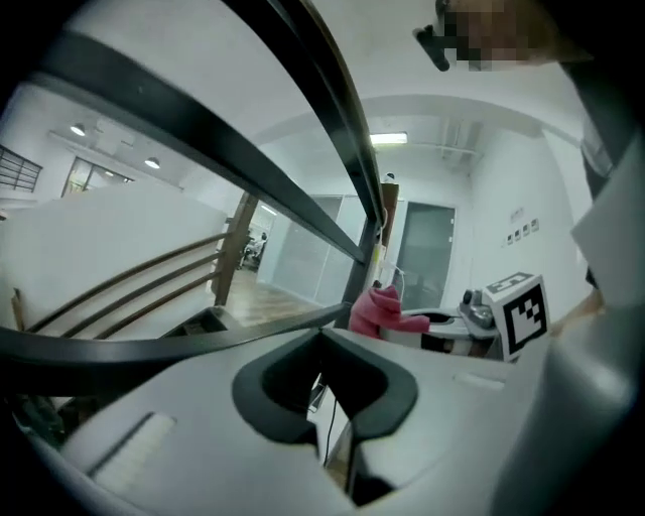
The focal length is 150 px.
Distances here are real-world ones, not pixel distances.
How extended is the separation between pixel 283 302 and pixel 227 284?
3.356 ft

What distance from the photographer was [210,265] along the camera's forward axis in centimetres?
123.8

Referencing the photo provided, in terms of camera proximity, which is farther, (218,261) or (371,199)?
(218,261)

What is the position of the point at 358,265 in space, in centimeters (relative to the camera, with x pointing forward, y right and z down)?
(51.2, 13.4, 3.0)

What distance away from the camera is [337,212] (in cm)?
292.2

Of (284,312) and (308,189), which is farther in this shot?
(308,189)

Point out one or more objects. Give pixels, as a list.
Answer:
- dark slanting bar (201, 151)

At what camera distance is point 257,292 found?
2.281 meters

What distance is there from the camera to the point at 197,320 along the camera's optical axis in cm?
107.5

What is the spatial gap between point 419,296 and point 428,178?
2062mm

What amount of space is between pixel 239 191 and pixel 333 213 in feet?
5.776

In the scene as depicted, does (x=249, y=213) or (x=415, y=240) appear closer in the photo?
(x=249, y=213)

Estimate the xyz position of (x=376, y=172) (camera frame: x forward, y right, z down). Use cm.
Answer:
(34.1, 14.3, -21.1)

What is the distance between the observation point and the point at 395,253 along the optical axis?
7.563 ft

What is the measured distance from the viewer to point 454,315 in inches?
5.83

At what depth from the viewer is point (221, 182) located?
7.549 feet

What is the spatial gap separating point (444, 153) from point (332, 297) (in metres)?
3.389

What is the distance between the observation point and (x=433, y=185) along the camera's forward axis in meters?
2.146
